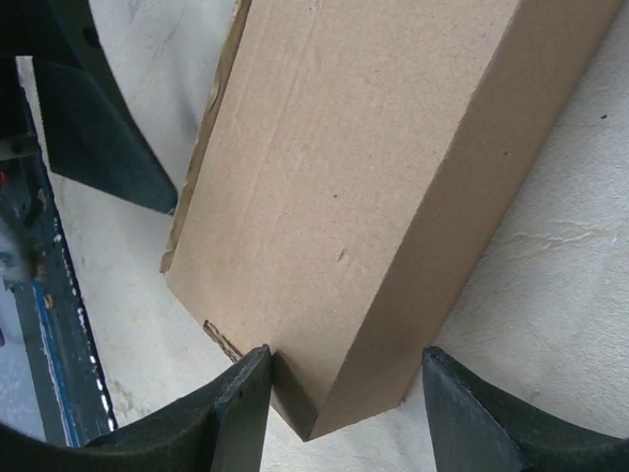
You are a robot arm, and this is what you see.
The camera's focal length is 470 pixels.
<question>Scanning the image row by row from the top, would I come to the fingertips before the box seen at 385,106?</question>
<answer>No.</answer>
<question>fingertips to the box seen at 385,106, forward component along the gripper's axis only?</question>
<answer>Approx. 2.9 cm.</answer>
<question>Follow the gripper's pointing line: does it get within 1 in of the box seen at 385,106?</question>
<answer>no</answer>
